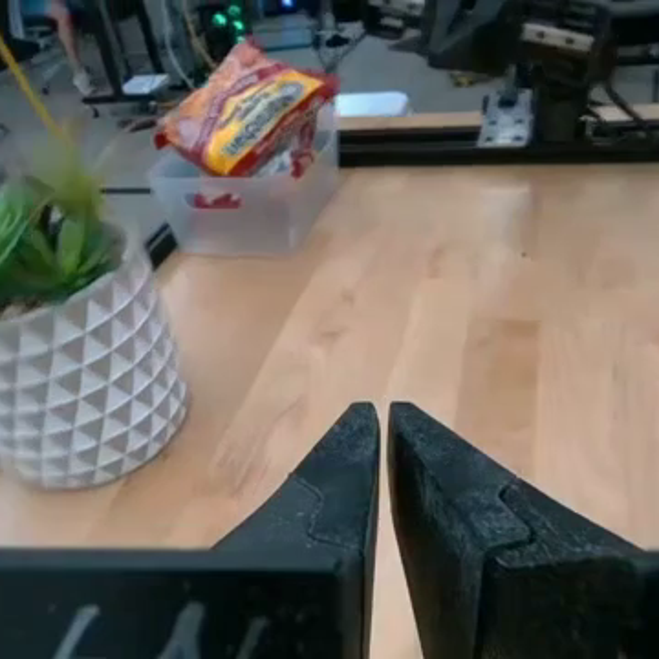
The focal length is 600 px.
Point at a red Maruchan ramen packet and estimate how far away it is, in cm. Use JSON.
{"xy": [242, 119], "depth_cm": 51.8}
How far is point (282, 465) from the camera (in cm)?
35.3
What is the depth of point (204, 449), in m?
0.373
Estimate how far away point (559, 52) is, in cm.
42.5
